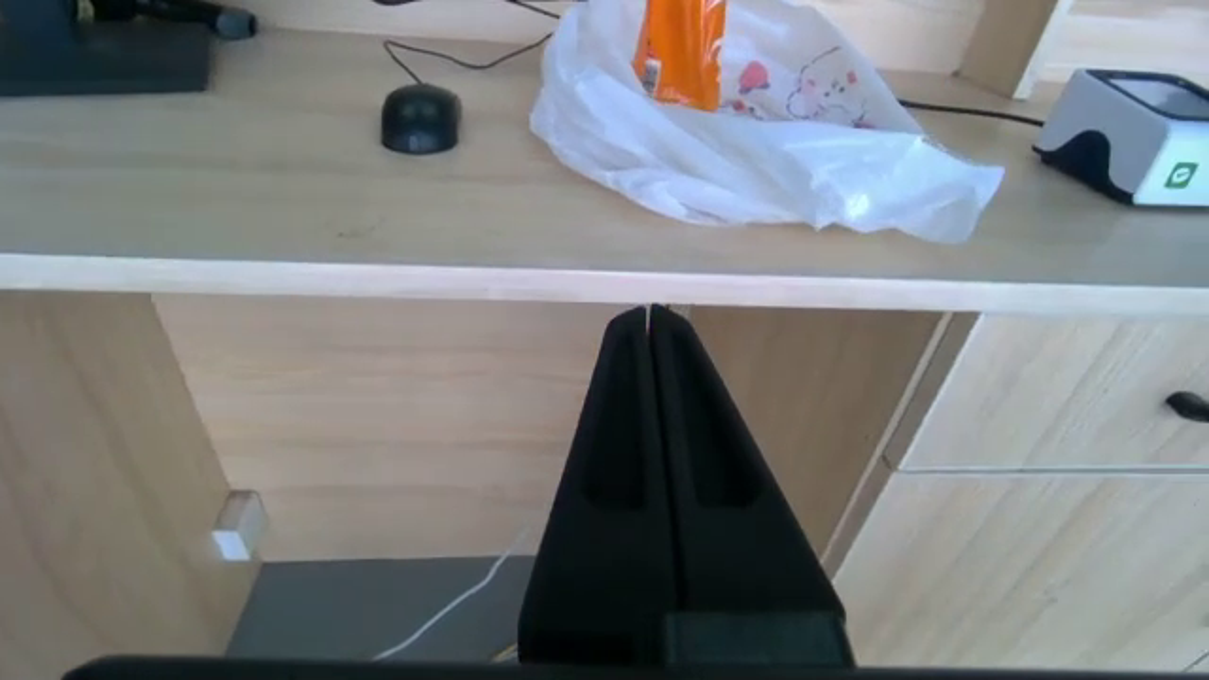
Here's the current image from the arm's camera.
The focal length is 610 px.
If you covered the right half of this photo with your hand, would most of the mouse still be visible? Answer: yes
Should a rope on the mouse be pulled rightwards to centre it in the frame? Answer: yes
